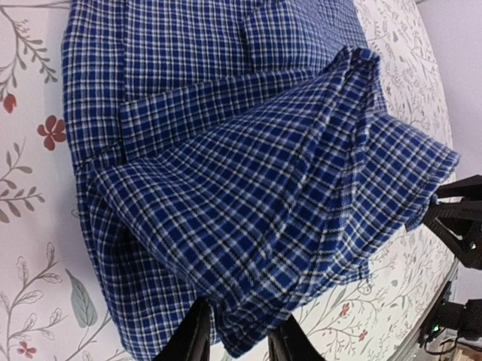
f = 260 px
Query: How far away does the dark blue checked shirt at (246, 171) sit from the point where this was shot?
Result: 87 millimetres
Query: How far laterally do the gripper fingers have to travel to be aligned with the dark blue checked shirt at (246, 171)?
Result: 2 millimetres to the right
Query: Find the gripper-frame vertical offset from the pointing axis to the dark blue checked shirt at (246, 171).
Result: 51 millimetres up
